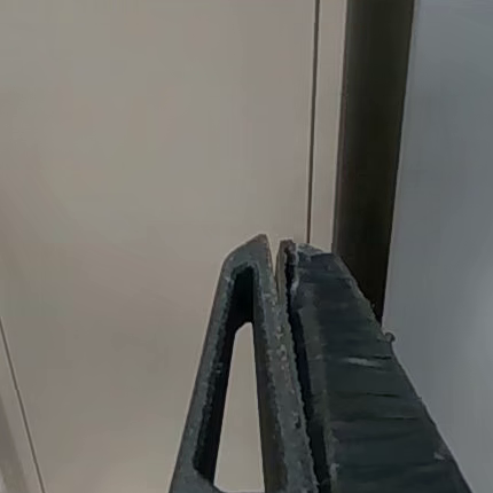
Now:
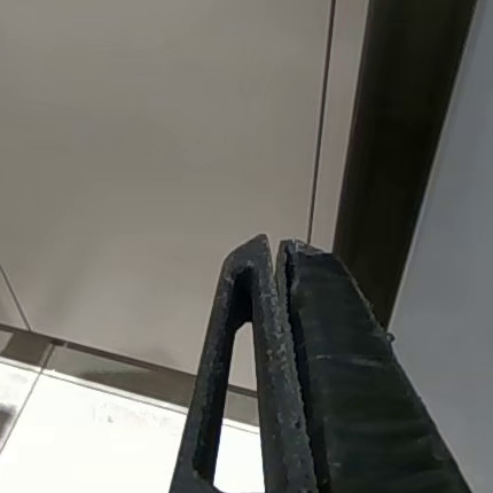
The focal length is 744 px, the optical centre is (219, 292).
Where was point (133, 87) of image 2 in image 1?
[162, 286]
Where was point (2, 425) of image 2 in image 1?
out of view
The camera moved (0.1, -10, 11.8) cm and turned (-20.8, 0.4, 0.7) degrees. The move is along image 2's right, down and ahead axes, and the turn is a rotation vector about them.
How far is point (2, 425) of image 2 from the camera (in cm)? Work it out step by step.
Match in image 1: out of view, so can't triangulate
Estimated depth ~ 87.1 cm
